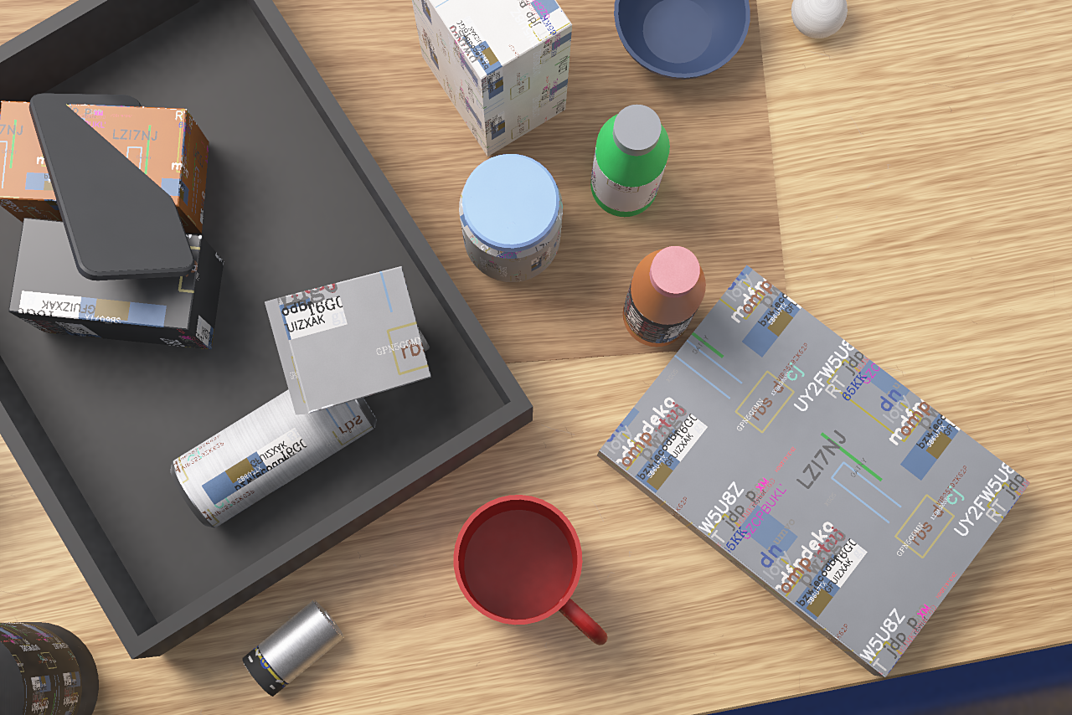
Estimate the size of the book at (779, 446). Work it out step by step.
Real size: about 24.0 cm
Endpoints: (669, 361), (956, 582)
Size in pixels = sqrt((956 - 669)^2 + (582 - 361)^2) = 362 px
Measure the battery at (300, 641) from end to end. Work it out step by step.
Real size: about 6.4 cm
Endpoints: (254, 679), (331, 617)
Size in pixels = sqrt((331 - 254)^2 + (679 - 617)^2) = 99 px
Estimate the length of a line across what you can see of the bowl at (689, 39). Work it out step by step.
Real size: about 8.7 cm
Endpoints: (621, 39), (744, 39)
Size in pixels = 744 - 621 = 123 px
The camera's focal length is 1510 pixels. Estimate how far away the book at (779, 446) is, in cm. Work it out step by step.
Depth = focal length * real size / size in pixels = 1510 * 24.0 / 362 = 100.1 cm
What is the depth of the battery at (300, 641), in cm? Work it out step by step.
Depth = focal length * real size / size in pixels = 1510 * 6.4 / 99 = 97.6 cm
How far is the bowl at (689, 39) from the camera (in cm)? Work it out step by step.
Depth = focal length * real size / size in pixels = 1510 * 8.7 / 123 = 106.8 cm
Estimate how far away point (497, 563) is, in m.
1.038
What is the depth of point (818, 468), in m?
1.018
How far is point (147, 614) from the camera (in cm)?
101.6
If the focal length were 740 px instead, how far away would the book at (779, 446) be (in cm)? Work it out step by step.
Depth = focal length * real size / size in pixels = 740 * 24.0 / 362 = 49.1 cm
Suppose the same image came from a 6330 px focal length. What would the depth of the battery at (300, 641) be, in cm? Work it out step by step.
Depth = focal length * real size / size in pixels = 6330 * 6.4 / 99 = 409.2 cm
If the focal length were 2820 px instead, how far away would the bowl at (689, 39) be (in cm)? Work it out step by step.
Depth = focal length * real size / size in pixels = 2820 * 8.7 / 123 = 199.5 cm
